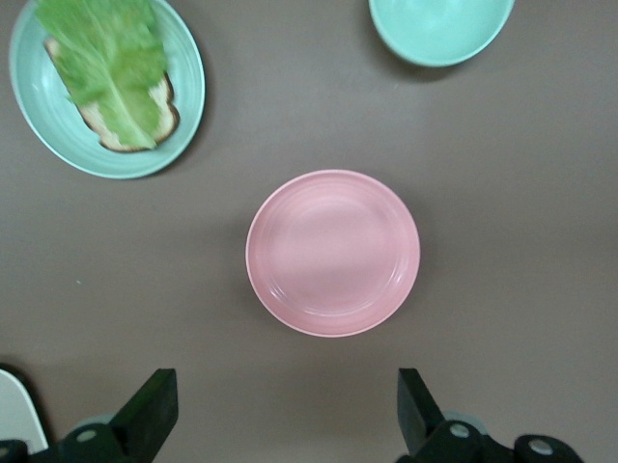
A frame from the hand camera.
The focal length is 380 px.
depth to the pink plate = 44.7 centimeters
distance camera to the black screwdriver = Black screwdriver not visible
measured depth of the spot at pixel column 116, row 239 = 44.7 centimeters
